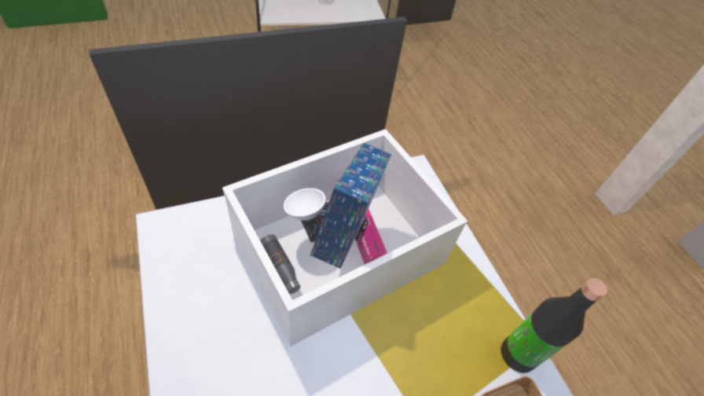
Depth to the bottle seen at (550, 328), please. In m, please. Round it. About 0.73 meters
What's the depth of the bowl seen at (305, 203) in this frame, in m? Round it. About 0.93 meters
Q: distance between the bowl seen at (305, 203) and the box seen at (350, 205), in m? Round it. About 0.23 meters
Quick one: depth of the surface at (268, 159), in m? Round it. About 1.40 meters
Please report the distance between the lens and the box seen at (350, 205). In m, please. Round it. About 0.73 meters
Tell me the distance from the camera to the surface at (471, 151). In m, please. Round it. About 2.35 meters
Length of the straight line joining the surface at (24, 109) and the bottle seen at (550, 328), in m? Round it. About 2.61 meters
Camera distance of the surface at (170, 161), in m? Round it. About 1.26 meters
